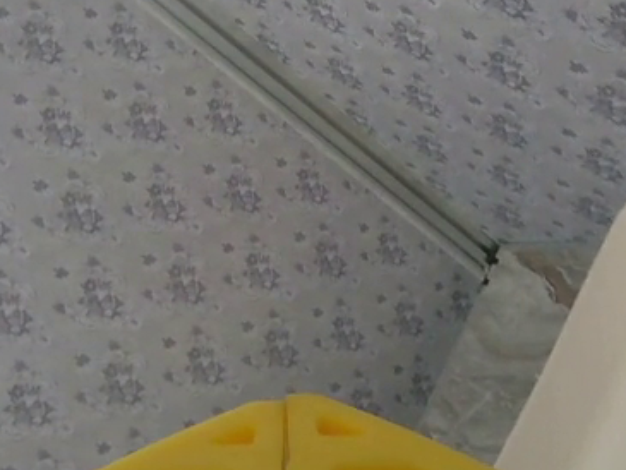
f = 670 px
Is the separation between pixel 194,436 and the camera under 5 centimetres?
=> no
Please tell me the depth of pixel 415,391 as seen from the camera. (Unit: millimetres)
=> 827 millimetres
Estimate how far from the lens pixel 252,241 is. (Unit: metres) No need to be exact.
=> 0.73 metres
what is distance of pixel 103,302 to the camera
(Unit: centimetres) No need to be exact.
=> 66 centimetres
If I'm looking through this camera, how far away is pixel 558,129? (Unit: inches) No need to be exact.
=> 23 inches
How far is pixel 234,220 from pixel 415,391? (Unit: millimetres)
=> 308 millimetres
